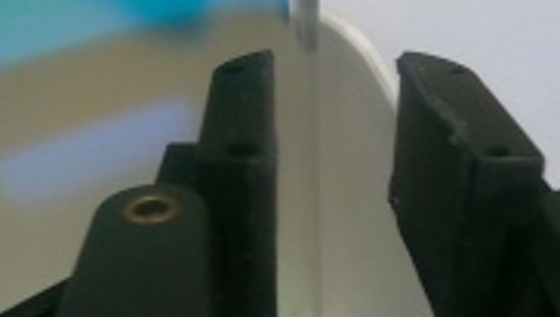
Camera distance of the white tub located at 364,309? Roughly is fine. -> 17 cm.
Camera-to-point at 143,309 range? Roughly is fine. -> 6 cm.
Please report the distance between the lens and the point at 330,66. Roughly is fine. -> 12 cm.
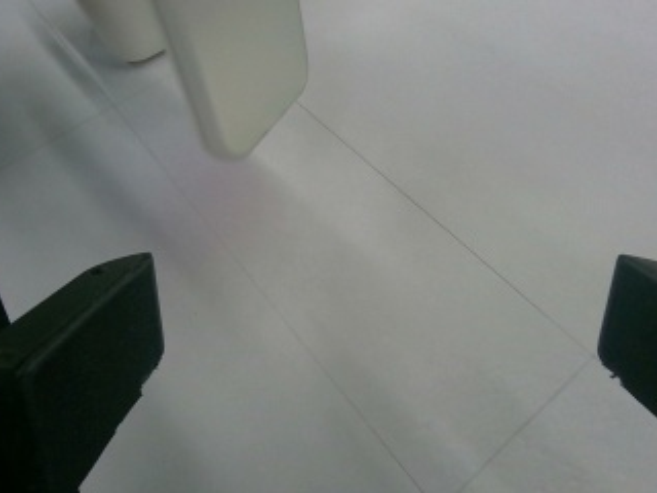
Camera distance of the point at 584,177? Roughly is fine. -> 24 cm.
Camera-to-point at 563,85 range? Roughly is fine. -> 27 cm.
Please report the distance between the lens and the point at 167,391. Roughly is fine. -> 20 cm.
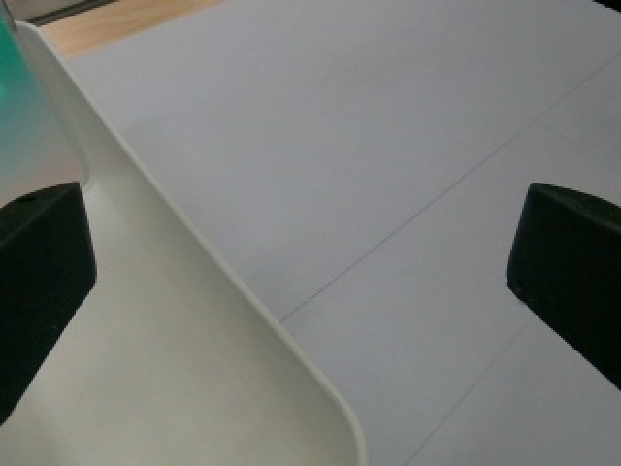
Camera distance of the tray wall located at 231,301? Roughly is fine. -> 16 cm.
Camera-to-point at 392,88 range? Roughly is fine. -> 37 cm.
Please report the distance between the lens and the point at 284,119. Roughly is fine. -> 33 cm.
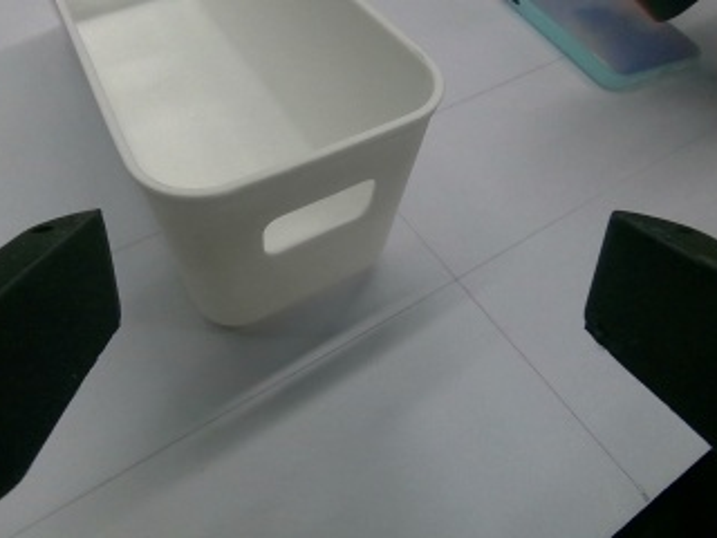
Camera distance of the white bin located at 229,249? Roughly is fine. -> 14 cm.
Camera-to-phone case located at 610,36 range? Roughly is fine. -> 33 cm.
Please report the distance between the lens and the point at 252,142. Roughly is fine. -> 26 cm.
